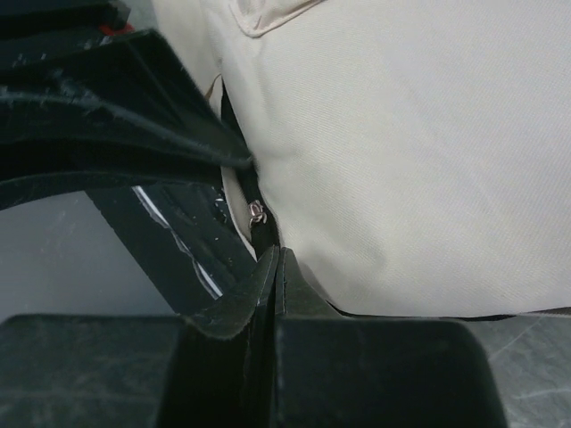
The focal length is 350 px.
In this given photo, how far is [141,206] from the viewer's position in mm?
359

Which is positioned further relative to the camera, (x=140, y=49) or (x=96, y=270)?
(x=96, y=270)

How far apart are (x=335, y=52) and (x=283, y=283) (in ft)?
0.387

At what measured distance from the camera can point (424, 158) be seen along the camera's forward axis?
141 mm

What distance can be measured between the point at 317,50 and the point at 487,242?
11.6 cm

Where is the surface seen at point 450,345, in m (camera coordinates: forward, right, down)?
(0.032, 0.015, 0.012)

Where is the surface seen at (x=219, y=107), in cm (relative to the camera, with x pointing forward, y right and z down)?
(21.7, -4.5, -6.5)

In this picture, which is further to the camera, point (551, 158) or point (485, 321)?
point (485, 321)

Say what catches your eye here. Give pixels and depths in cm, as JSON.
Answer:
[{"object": "beige fabric", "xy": [401, 152], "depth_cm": 14.5}]

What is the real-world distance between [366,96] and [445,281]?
0.084 m

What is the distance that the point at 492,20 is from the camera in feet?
0.456

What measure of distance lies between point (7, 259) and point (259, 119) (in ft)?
1.321

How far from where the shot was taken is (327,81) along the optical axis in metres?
0.165

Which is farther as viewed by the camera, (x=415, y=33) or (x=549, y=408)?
(x=549, y=408)

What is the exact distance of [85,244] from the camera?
0.381 meters

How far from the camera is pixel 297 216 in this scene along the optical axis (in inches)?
6.83

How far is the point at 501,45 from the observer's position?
136 mm

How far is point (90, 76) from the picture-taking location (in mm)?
143
